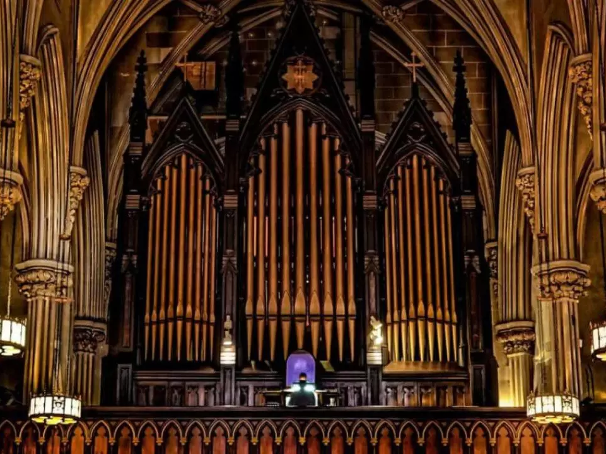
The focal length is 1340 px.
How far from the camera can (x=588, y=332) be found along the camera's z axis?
29079 mm

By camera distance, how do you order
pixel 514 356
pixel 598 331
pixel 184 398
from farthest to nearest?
1. pixel 514 356
2. pixel 184 398
3. pixel 598 331

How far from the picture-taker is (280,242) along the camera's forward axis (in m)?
25.5

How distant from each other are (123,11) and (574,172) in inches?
396

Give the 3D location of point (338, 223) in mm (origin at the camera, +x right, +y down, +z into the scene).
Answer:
(676, -72, 25658)

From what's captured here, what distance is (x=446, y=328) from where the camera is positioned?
80.8 ft

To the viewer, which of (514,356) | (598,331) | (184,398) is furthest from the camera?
(514,356)

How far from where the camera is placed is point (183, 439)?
861 inches

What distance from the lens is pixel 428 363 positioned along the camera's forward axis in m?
24.5

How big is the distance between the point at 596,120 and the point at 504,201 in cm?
927

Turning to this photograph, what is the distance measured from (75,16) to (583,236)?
38.2 ft

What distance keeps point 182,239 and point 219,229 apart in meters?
0.74

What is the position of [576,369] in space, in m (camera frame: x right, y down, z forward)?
(5.09, 2.67, 25.03)

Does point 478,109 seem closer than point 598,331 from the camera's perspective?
No

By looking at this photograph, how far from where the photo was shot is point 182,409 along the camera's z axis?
21948 millimetres

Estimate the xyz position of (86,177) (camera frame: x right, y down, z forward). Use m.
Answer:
(-4.22, -0.97, 26.10)

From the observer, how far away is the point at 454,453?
2188 cm

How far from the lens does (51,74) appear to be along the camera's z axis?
24.8 metres

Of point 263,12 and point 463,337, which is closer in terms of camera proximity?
point 463,337

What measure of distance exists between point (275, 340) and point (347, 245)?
242 cm

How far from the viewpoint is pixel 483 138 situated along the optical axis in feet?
104

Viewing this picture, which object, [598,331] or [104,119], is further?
[104,119]

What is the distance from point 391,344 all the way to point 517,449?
365 cm
